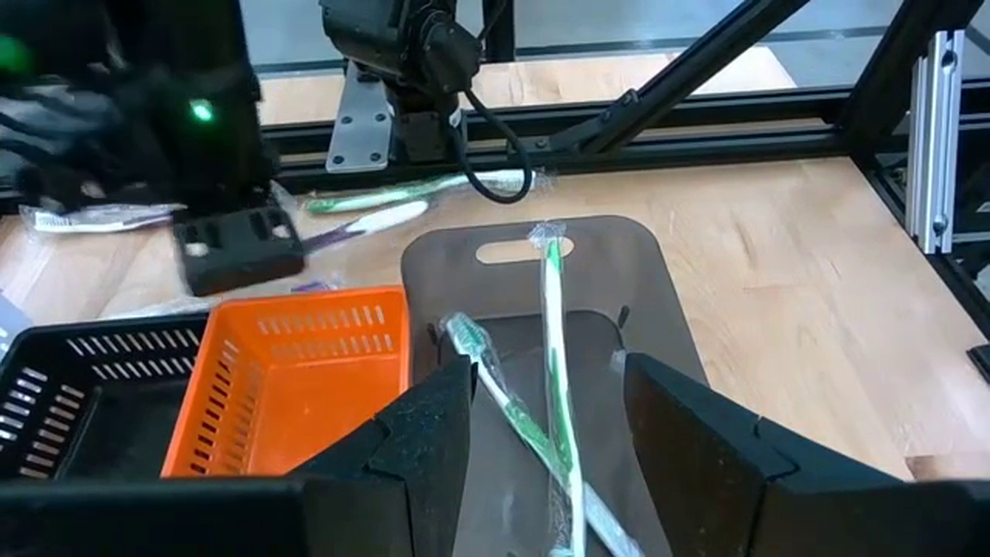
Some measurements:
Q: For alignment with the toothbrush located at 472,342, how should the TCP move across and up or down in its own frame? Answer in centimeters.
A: Left 2.7 cm, down 8.2 cm
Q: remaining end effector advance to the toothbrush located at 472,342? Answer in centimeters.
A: Around 17.7 cm
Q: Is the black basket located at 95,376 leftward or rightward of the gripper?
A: Left
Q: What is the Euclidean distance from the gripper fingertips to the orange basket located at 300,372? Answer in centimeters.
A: Around 24.9 cm
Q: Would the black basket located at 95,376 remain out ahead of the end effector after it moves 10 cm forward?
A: Yes
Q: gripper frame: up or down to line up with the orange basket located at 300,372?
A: Down
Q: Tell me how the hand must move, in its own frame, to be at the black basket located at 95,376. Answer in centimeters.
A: Left 26.0 cm, down 10.3 cm, forward 17.1 cm
